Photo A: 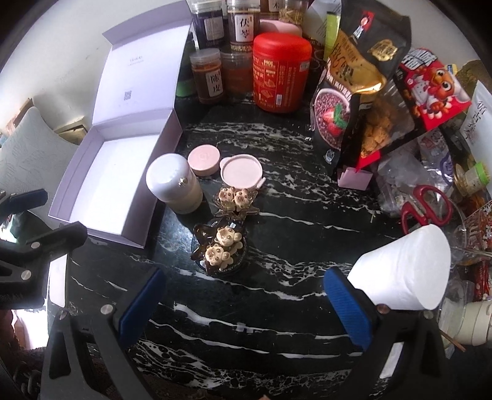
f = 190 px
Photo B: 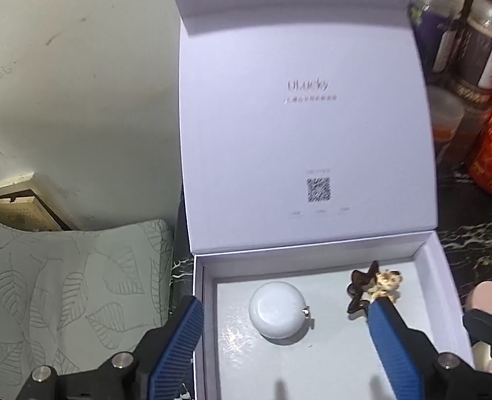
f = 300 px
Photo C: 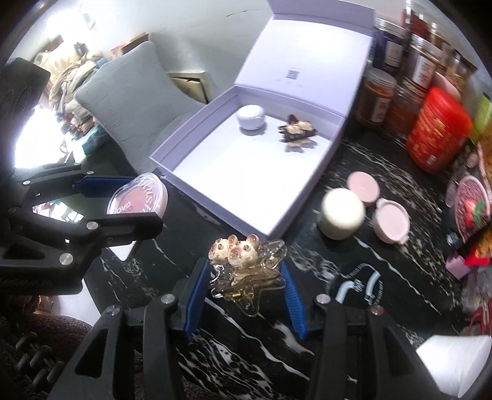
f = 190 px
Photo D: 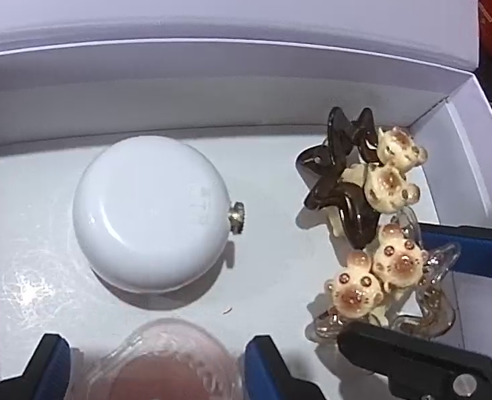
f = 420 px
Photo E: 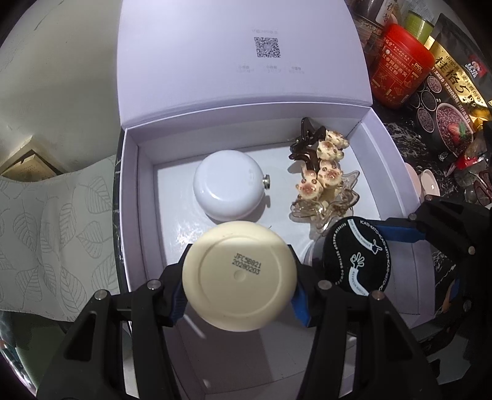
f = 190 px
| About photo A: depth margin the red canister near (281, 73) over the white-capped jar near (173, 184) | 7 cm |
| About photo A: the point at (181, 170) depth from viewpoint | 18 cm |
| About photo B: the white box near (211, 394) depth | 22 cm |
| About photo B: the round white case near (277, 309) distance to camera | 24 cm |
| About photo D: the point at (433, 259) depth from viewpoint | 14 cm |
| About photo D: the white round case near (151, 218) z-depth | 12 cm |
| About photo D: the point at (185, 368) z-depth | 12 cm |
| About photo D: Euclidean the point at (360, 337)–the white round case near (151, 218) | 7 cm |
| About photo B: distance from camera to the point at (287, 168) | 24 cm |
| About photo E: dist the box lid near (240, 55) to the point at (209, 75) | 3 cm |
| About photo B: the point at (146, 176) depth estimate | 60 cm |
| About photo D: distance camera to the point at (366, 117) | 16 cm |
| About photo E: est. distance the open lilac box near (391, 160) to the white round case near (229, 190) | 15 cm |
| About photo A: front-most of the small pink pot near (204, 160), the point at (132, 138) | the small pink pot near (204, 160) |
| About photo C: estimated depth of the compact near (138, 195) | 13 cm |
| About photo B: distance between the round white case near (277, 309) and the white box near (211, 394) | 10 cm |
